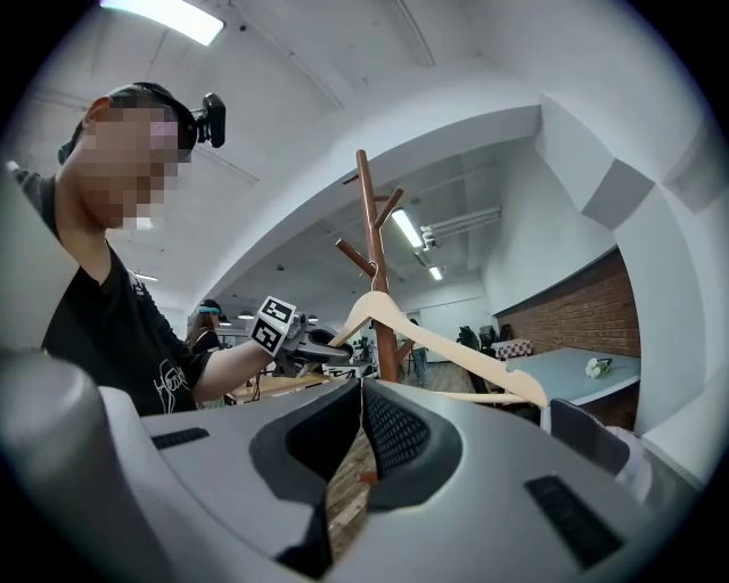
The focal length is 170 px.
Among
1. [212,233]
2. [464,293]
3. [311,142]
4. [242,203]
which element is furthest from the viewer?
[464,293]

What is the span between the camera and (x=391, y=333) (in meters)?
0.309

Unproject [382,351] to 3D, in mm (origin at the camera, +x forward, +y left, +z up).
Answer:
(300, -31, -108)

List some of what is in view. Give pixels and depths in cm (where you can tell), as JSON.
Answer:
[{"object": "rack", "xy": [371, 228], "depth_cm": 36.5}, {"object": "hanger", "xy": [456, 356]}]

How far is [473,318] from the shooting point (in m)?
5.045

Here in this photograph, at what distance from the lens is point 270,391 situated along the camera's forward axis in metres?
1.363

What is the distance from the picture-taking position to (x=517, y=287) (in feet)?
7.526

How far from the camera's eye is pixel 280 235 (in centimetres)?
142.4

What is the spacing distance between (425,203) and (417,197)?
330 millimetres

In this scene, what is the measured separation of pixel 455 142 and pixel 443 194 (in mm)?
1908

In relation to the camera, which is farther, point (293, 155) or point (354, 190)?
point (293, 155)

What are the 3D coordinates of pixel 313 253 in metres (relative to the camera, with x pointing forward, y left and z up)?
(3.657, 1.127, 0.843)

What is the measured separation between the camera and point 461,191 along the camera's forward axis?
2.254m

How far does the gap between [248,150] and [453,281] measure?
19.668ft

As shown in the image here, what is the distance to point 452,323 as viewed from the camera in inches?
208.08

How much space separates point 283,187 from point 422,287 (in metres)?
5.183

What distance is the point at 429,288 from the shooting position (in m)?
5.625
